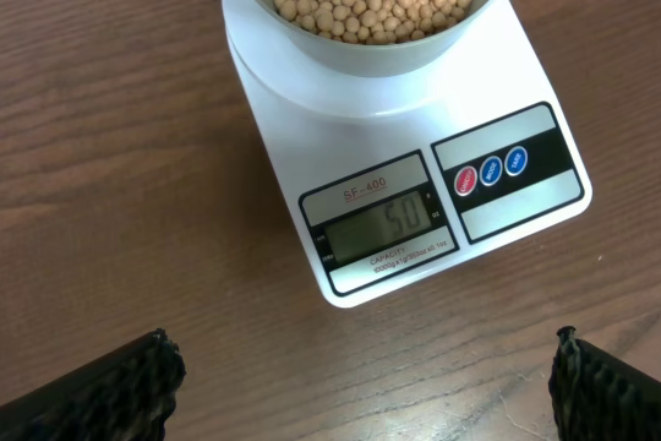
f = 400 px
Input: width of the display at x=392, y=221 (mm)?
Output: 21
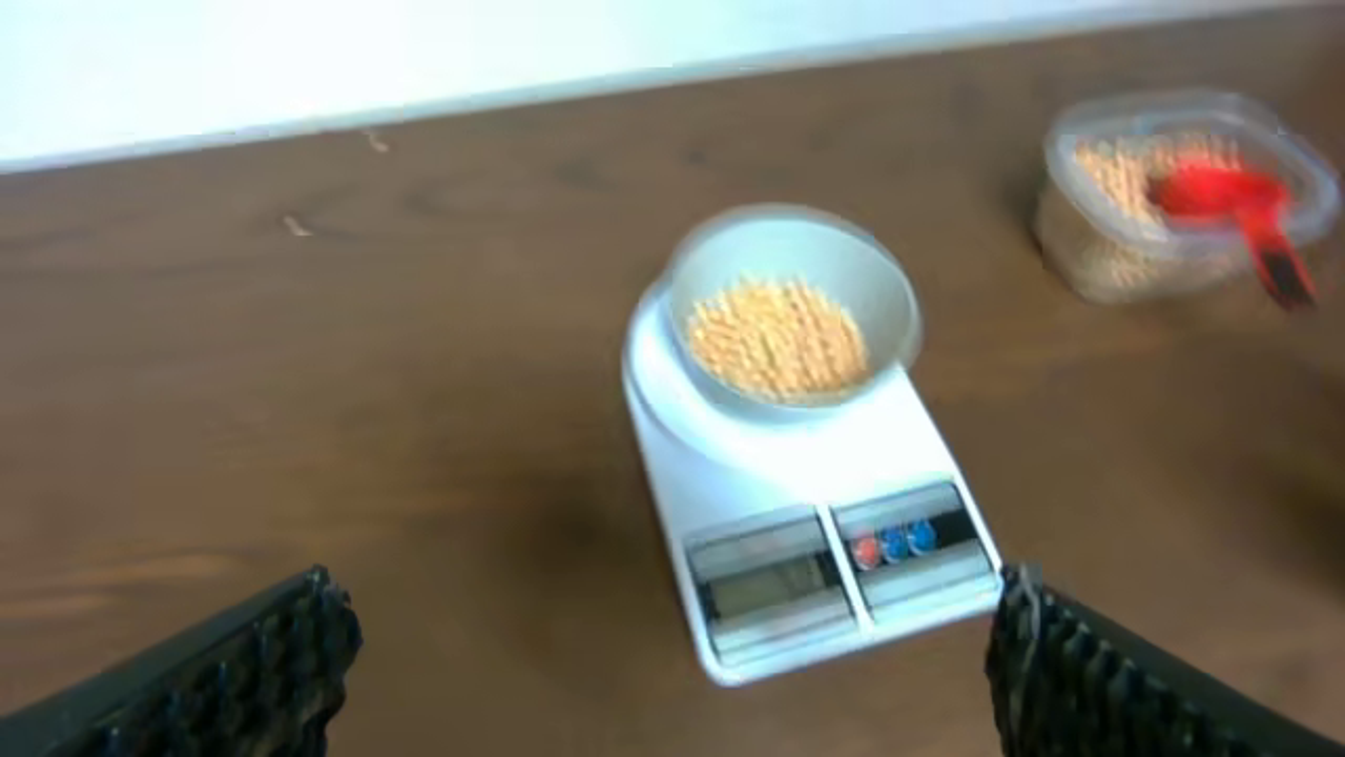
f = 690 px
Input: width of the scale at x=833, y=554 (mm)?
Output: 153
